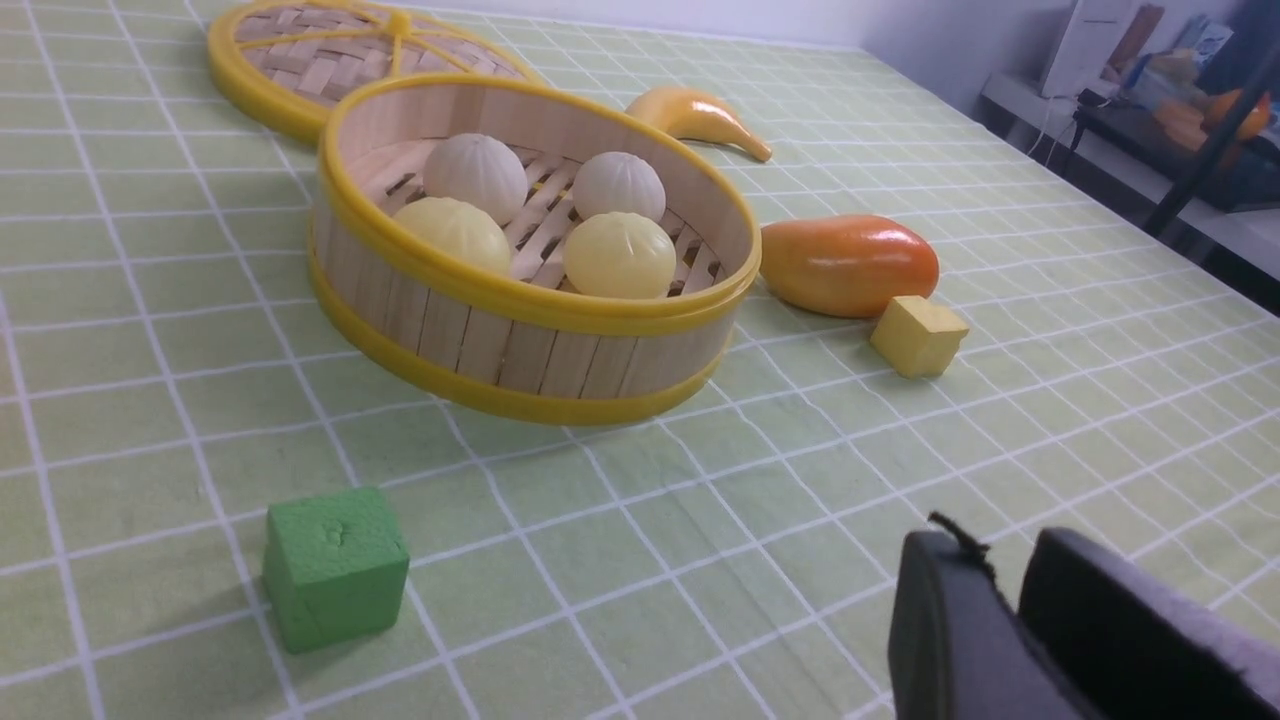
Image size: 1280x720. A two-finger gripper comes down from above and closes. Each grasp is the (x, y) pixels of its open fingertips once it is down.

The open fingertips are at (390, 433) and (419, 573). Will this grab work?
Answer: No

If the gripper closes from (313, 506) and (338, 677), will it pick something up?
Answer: Yes

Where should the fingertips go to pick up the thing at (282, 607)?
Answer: [[235, 608], [418, 564]]

